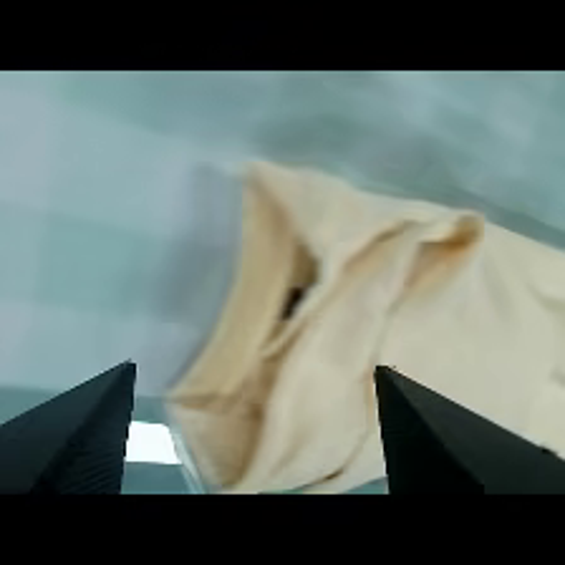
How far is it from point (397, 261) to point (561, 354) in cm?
20.3

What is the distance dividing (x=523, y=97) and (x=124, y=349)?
0.235 m

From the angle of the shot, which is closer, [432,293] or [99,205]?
[99,205]

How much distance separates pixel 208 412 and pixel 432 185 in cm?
15.9

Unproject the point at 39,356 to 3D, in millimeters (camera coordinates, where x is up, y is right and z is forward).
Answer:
(-26, -90, 242)

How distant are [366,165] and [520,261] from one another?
0.142 m

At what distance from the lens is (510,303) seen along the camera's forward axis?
1.244ft

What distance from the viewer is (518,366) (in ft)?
1.359

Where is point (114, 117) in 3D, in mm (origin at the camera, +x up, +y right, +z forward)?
(63, -53, 217)

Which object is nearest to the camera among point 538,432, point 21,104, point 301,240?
point 21,104

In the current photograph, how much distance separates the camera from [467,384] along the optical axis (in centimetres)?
39.6

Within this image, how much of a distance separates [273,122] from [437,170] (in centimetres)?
10.0

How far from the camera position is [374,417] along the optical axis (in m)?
0.356

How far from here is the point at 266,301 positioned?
279 mm

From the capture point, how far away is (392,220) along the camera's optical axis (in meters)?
0.296

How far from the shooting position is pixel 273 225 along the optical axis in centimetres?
26.8

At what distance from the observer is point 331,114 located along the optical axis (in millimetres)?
260

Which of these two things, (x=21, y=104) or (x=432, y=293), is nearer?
(x=21, y=104)

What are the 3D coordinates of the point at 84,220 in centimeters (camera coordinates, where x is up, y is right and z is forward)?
(2.7, -6.7, 22.8)

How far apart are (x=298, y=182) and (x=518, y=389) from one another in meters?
0.260

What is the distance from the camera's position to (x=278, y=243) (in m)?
0.270

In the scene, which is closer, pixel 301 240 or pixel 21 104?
pixel 21 104

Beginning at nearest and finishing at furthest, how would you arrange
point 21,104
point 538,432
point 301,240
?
1. point 21,104
2. point 301,240
3. point 538,432
